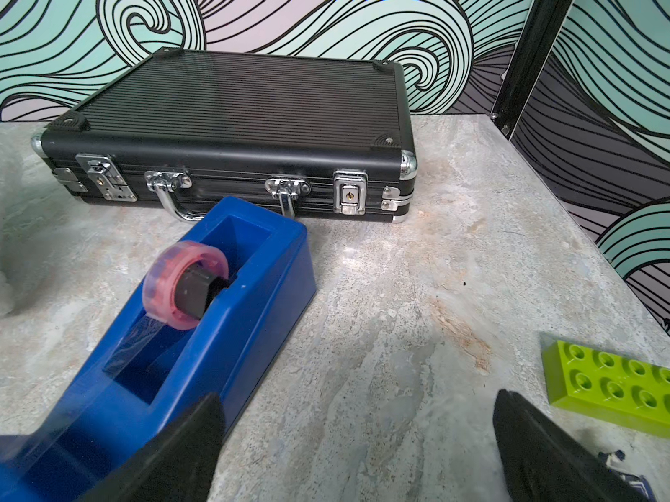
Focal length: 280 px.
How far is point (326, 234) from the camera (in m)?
0.258
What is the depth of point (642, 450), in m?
0.163
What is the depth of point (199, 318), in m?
0.135
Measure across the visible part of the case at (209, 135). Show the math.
Physical size: about 28.9 cm
Opposite edges: (47, 125), (414, 148)
Size in the image = sqrt((414 - 47)^2 + (148 - 125)^2) = 368 px
